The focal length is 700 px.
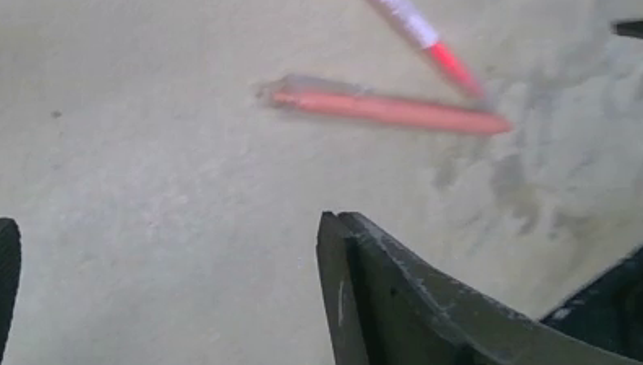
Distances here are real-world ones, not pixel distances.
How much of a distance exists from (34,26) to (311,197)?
0.136m

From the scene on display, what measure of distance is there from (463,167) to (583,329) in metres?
0.140

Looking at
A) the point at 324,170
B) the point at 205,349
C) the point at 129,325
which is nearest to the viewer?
the point at 129,325

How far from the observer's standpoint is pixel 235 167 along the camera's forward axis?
0.906 feet

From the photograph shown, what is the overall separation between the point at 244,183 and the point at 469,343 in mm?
197

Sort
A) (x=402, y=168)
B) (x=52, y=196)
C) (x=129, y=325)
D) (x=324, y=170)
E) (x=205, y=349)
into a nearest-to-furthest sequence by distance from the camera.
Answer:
(x=52, y=196) → (x=129, y=325) → (x=205, y=349) → (x=324, y=170) → (x=402, y=168)

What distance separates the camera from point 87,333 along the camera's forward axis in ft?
0.819

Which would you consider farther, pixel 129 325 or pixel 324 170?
pixel 324 170

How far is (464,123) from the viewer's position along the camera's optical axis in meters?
0.351

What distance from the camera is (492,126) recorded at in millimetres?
364

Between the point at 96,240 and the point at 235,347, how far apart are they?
78mm

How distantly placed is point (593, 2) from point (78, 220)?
305mm

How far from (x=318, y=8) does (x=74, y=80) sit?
0.355 ft

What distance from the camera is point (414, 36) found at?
0.322 m

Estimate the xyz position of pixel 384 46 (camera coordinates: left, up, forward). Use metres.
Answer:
(-0.027, 0.061, 0.314)

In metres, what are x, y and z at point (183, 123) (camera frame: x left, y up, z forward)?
(0.052, 0.022, 0.259)

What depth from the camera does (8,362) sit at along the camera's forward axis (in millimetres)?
234

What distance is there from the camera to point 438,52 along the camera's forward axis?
331mm

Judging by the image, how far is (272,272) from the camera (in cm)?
29.6

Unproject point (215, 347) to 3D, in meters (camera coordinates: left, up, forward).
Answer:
(0.043, -0.066, 0.285)

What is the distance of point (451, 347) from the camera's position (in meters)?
0.090

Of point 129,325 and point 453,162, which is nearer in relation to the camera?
point 129,325
